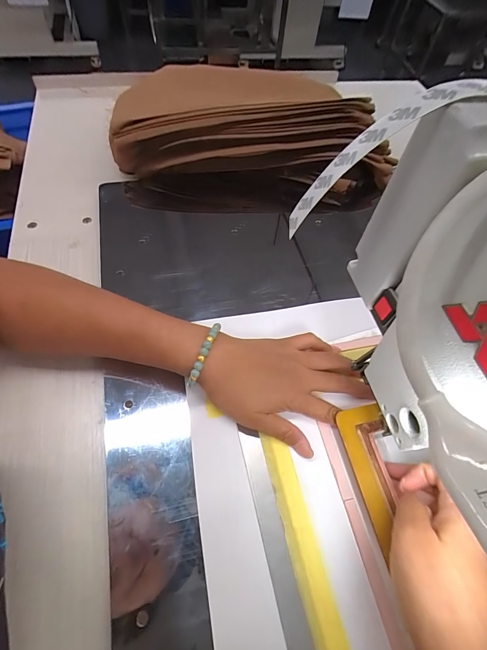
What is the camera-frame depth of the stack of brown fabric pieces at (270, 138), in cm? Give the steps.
Edges: (109, 142), (389, 142)
Real size across the view ≈ 40.3 cm
Apparent size = 389 - 109 = 280 px
Focal length ≈ 330 px
Distance from the camera = focal length × real size / apparent size = 330 × 40.3 / 280 = 47.5 cm
